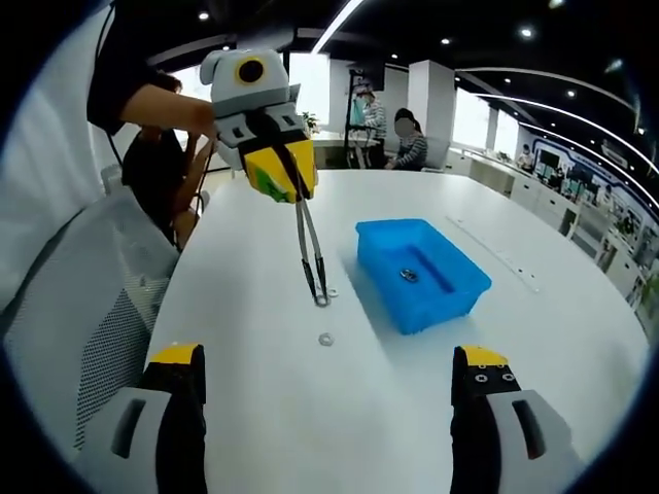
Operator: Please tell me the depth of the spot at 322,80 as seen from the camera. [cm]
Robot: About 333.4 centimeters.
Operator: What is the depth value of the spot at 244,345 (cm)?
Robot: 19.4 centimeters from the camera.
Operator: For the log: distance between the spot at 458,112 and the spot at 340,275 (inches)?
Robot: Close to 219.3 inches.
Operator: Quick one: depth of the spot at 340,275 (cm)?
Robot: That's 29.3 centimeters.
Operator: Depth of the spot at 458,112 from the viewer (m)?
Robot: Maybe 3.676 meters.
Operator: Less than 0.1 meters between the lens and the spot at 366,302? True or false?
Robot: false
